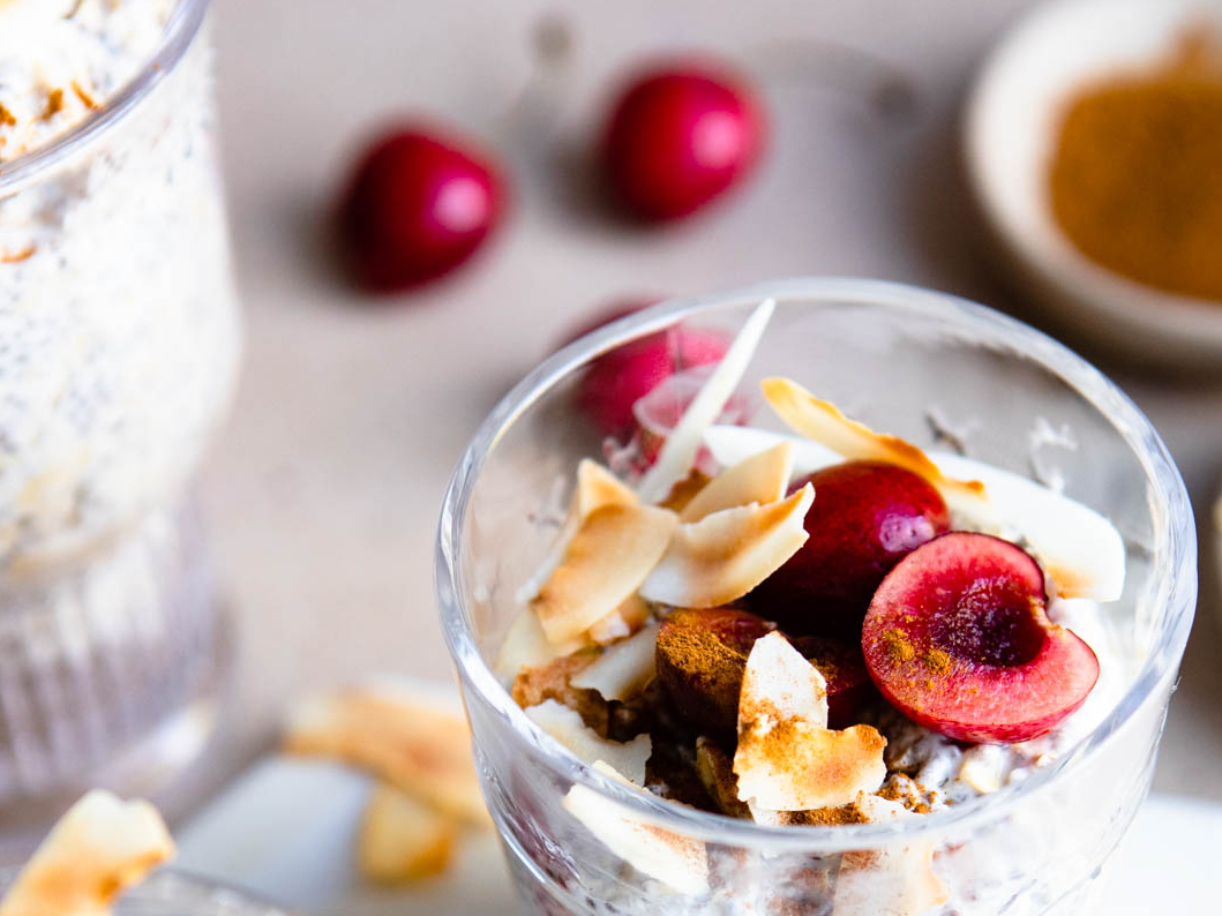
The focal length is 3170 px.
Operator: The overnight oats in glass at (x=811, y=730) from the whole red cherry at (x=418, y=209), distance?
Robot: About 203 millimeters
Operator: what depth is the whole red cherry at (x=418, y=209) at
Robot: About 489 millimeters
Operator: Looking at the picture, what's the actual width of the whole red cherry at (x=418, y=209)?
Robot: About 23 millimeters
